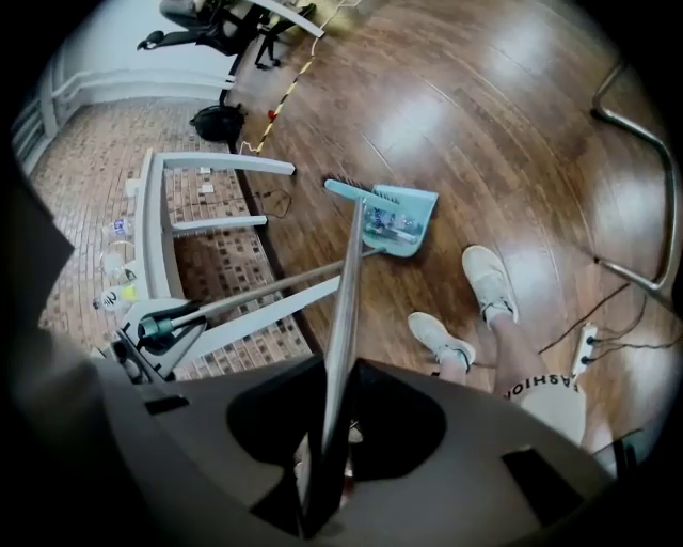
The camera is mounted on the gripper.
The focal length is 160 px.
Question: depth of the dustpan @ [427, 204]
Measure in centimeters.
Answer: roughly 47.6 cm

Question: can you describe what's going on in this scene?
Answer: it's a fisheye view of an indoor room with a shiny brown wood floor and a brick-patterned area on the left. a light blue dustpan with some litter in it sits near the middle with a brush against it, and someone in pale shoes is standing close by. there's also a white frame lying on the left, a few plastic bottles, and some cables on the floor.

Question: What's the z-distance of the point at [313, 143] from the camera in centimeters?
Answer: roughly 72.3 cm

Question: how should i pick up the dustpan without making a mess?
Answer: keep it level and lift it by its long handle so the stuff inside doesn't slide out.

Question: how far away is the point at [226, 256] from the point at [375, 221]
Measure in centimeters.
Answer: roughly 97.7 cm

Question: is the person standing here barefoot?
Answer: no, they're wearing light-colored shoes.

